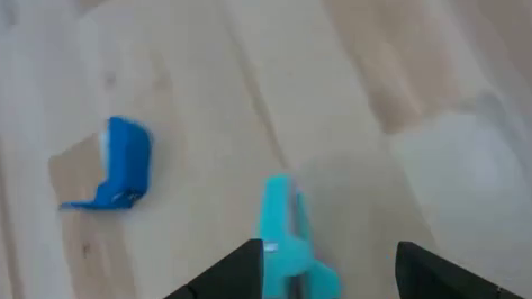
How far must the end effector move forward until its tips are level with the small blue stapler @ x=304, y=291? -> 1.3 cm.
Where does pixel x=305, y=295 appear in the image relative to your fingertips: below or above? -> Below.
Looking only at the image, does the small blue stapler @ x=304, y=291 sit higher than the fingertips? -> No.
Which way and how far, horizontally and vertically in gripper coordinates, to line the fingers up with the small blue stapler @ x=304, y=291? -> Left 0.8 cm, then down 2.3 cm.
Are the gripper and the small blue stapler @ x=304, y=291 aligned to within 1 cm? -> No.
